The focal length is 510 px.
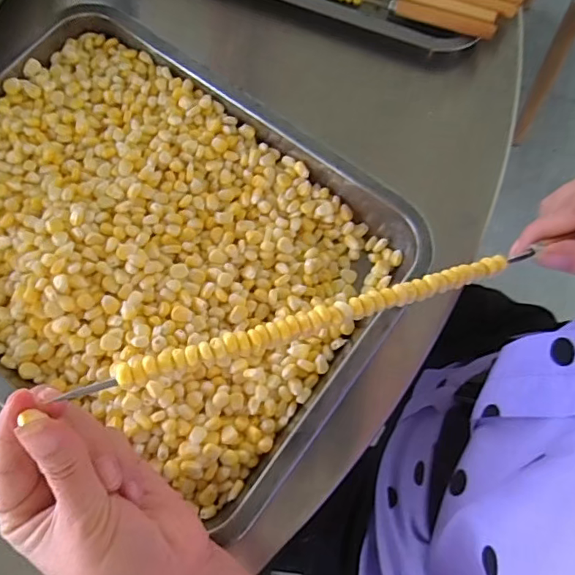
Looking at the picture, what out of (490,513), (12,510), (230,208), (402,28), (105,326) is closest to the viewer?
(12,510)

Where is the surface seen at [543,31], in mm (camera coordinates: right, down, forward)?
(591, -593, 1145)

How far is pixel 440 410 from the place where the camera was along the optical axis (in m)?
0.389

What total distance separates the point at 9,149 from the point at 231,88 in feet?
0.558

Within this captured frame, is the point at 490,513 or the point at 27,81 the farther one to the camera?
the point at 27,81

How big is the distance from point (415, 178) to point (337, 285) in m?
0.120

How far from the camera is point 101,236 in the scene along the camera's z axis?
34.1 cm

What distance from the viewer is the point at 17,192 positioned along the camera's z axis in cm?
35.8

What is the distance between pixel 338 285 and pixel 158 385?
0.465 ft

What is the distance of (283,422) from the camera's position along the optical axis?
13.01 inches

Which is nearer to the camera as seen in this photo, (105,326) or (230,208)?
(105,326)

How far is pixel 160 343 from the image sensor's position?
325mm

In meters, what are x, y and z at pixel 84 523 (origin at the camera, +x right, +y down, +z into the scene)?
(-0.087, 0.101, 0.224)

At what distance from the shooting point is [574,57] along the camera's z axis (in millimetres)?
1145

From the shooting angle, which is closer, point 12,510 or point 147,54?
point 12,510

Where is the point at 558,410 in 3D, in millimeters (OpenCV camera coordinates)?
(151, 68, 288)

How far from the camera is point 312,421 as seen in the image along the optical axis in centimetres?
31.1

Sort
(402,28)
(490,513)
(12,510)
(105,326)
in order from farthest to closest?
(402,28) → (105,326) → (490,513) → (12,510)

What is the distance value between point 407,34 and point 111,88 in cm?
24.7

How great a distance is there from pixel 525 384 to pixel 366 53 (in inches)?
11.91

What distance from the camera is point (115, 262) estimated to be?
336 mm

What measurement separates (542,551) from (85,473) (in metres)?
0.198

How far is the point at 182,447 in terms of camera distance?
0.318 metres
